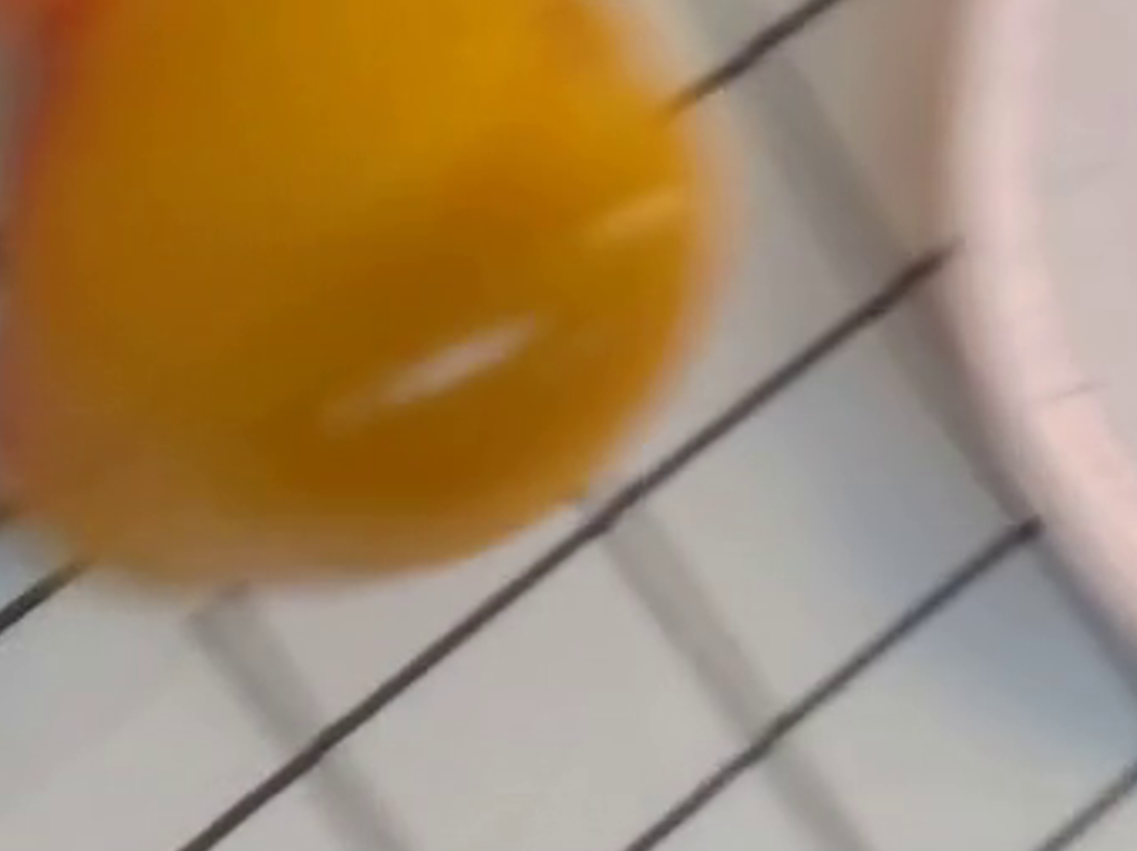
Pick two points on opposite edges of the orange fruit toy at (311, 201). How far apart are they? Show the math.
Physical size ≈ 8.2 cm
Edge pixels: (1, 241), (699, 153)
Apparent size = √((699 - 1)² + (241 - 153)²) = 704 px
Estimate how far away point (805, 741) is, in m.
0.318
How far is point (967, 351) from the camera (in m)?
0.325
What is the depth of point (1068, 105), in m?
0.318
